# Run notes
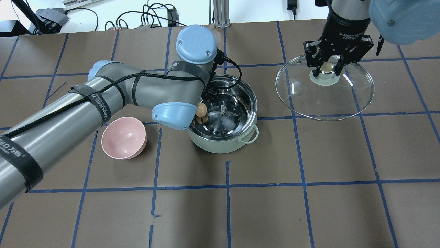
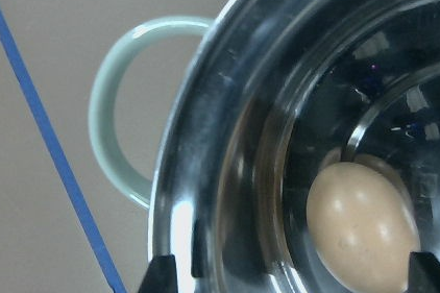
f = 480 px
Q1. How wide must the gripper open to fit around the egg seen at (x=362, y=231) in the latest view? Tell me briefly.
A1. About 5.6 cm, judging by the image.

